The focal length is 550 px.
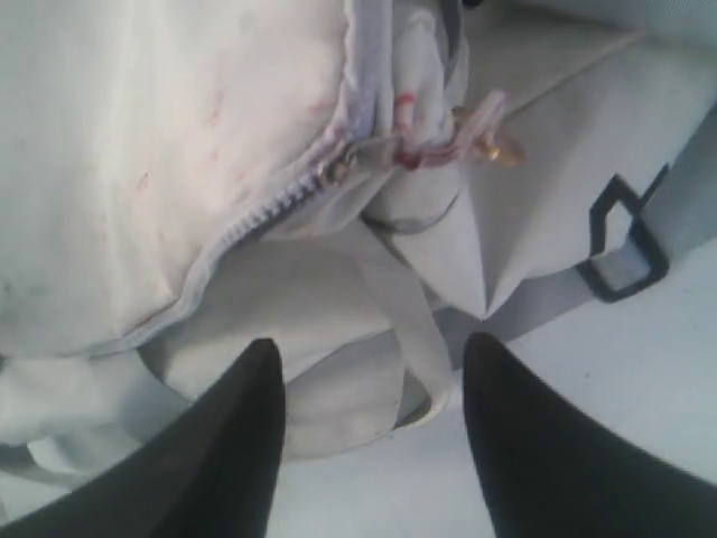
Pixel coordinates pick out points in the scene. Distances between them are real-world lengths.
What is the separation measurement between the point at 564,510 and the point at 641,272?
192mm

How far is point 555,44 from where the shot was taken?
0.608ft

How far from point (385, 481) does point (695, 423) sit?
15.2 centimetres

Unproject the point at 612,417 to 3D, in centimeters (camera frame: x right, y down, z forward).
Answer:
(11.3, 7.6, 24.7)

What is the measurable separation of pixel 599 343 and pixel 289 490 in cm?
19.7

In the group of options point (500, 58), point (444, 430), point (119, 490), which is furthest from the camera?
point (444, 430)

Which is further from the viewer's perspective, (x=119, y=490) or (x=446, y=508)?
(x=446, y=508)

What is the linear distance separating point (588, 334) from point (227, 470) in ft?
0.672

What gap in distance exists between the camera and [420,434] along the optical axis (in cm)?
28.7

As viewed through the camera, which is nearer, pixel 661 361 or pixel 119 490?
pixel 119 490

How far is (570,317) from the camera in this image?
247 millimetres

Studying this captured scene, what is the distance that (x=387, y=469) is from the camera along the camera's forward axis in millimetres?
299

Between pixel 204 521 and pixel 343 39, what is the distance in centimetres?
9.8

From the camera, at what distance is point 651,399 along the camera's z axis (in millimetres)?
239

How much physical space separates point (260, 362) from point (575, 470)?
5.8 cm

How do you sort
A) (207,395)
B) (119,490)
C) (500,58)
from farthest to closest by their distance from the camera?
1. (500,58)
2. (207,395)
3. (119,490)

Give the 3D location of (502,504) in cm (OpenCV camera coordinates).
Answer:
(2.4, 4.4, 9.4)

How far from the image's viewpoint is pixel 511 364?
3.93 inches

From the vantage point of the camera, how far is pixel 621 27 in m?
0.176

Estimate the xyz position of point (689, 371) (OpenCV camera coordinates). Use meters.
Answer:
(0.138, 0.053, 0.231)

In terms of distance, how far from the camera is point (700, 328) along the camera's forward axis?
22.7 centimetres

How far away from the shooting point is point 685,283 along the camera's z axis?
22.7 cm
